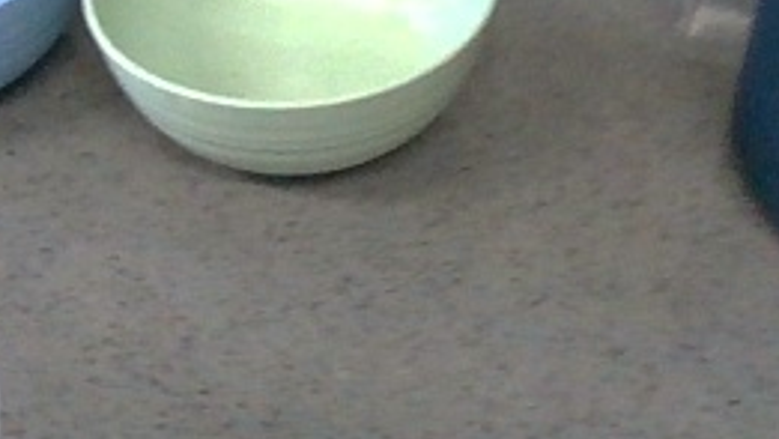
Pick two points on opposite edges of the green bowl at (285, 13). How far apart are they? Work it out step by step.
Real span ~ 12.5 cm
Opposite edges: (88, 20), (485, 20)
Span in pixels = 485 - 88 = 397 px
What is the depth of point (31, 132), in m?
0.403
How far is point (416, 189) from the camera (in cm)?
37.9
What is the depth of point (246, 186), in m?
0.381
